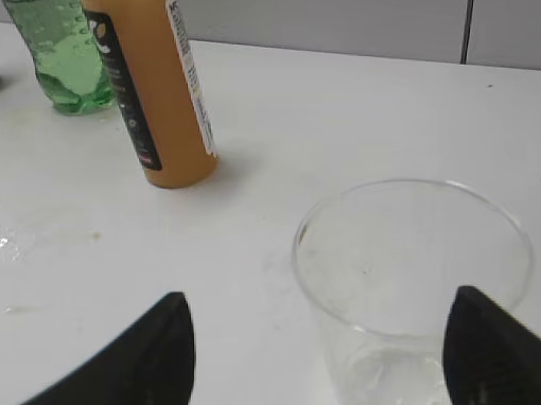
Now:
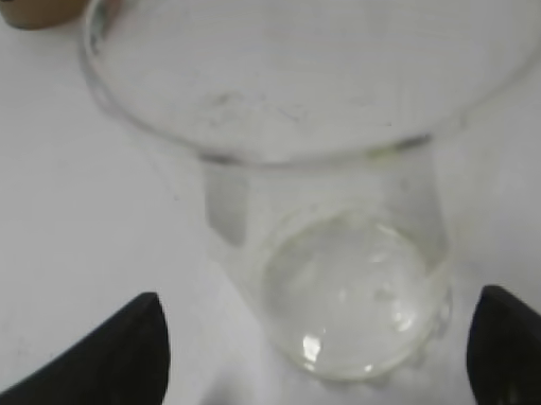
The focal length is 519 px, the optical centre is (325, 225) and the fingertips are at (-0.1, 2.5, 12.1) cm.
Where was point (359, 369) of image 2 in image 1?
out of view
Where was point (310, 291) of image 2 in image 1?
[377, 395]
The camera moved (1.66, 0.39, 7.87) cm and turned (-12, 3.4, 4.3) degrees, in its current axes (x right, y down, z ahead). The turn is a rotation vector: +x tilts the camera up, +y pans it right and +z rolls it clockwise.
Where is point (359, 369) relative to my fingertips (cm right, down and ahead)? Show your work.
In image 1: out of view, so can't triangulate
Depth ≈ 14.0 cm
Right of the camera = (x - centre x) · depth / focal length = (359 - 325) · 14.0 / 519 = 0.9 cm
Down from the camera = (y - centre y) · depth / focal length = (369 - 225) · 14.0 / 519 = 3.9 cm
From the fingertips = (right, down, depth) - fingertips = (0.9, 3.9, 14.0) - (-0.1, 2.5, 12.1) = (1.0, 1.4, 1.9) cm
Is that point where the fingertips would close? no
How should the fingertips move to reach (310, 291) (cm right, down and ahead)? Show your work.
In image 1: (377, 395)
Lens distortion: small
Corrected for the turn = (377, 395) rotated by (12, -3.4, -4.3) degrees = (352, 277)
Shift in x = 352 - 310 = 42 px
Pixels from centre = 352 - 325 = 27 px
Depth = (focal length · move right - pixels from centre · move ahead) / shift = (519 · 1.66 - 27 · 7.87) / 42 = (861.54 - 212.49) / 42 = 649.05 / 42 = 15.5 cm
Right of the camera = (x - centre x) · depth / focal length = (310 - 325) · 15.5 / 519 = -0.4 cm
Down from the camera = (y - centre y) · depth / focal length = (291 - 225) · 15.5 / 519 = 2.0 cm
From the fingertips = (right, down, depth) - fingertips = (-0.4, 2.0, 15.5) - (-0.1, 2.5, 12.1) = (-0.3, -0.5, 3.4) cm
Is that point where the fingertips would close? no
